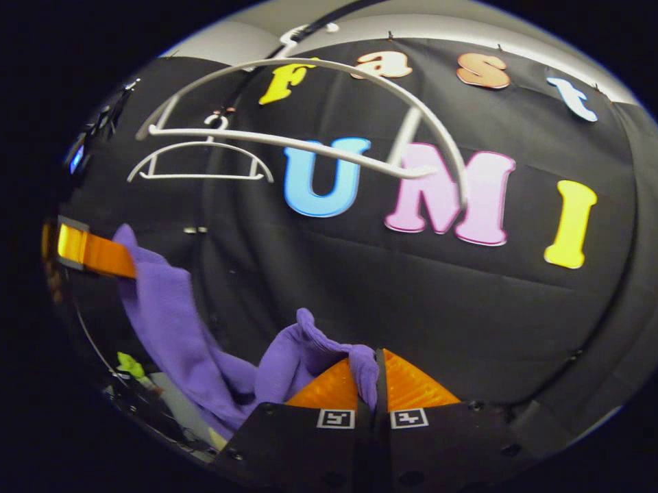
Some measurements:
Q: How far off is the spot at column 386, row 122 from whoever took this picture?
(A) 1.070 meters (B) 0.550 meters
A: B
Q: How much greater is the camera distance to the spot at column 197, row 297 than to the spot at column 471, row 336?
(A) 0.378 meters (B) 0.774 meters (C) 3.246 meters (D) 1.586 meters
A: A
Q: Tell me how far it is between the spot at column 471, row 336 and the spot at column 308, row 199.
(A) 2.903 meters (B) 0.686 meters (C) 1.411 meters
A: B
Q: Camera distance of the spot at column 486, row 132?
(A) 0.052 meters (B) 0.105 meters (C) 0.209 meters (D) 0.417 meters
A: D
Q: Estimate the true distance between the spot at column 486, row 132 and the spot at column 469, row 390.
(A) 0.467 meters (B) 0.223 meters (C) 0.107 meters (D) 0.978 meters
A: D
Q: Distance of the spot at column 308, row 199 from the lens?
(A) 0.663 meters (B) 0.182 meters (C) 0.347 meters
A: A
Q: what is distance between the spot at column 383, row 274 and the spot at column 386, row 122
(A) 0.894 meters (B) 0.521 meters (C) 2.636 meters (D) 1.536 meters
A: B
